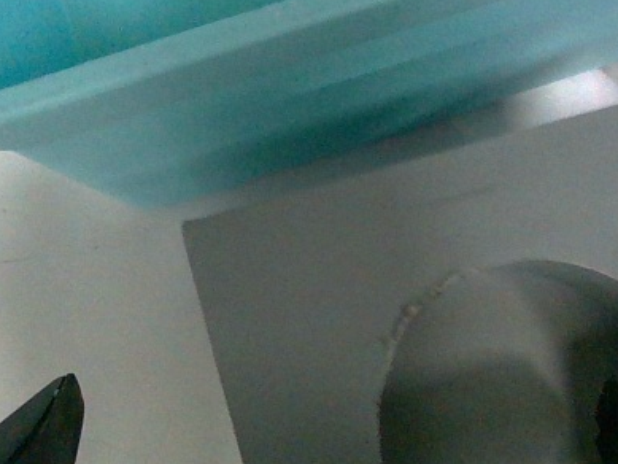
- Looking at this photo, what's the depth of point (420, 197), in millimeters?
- Roughly 100 millimeters.
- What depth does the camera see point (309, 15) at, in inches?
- Roughly 3.2 inches.
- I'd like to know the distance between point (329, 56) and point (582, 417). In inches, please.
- Roughly 2.8 inches.
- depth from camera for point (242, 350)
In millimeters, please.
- Roughly 95 millimeters.
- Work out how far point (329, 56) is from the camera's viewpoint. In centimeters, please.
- Roughly 9.7 centimeters.
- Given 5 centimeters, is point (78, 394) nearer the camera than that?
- No.
